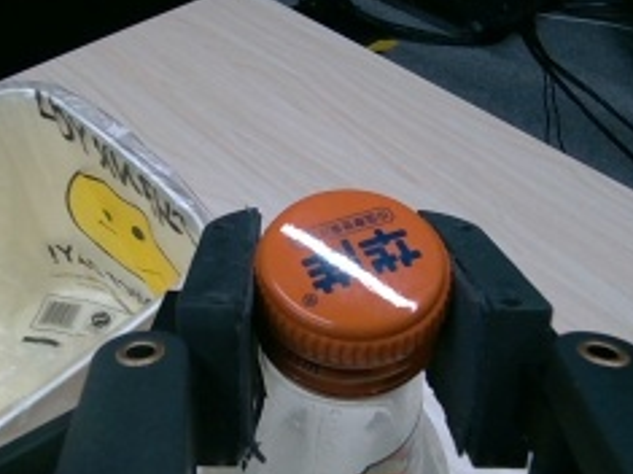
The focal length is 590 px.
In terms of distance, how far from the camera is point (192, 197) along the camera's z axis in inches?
9.03

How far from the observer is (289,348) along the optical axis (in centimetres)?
7.9

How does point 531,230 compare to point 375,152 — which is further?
point 375,152

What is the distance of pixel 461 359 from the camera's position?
81 mm

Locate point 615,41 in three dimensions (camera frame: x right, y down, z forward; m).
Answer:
(0.902, -0.592, 1.790)

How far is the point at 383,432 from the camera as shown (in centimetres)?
8.8

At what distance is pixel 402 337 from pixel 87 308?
312mm

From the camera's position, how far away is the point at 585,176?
46.4 cm

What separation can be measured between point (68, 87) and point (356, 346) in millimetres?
513

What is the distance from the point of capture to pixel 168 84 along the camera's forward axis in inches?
20.43

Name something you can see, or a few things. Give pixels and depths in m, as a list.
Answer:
- barcode label (55,313): 0.346 m
- orange cap (351,265): 0.083 m

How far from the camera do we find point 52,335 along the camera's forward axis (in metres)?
0.337

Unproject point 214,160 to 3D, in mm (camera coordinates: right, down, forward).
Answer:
(-81, -60, 456)

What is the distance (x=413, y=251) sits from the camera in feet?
0.281

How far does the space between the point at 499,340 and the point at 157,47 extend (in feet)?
1.819

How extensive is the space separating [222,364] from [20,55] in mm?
1433

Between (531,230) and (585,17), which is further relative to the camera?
(585,17)
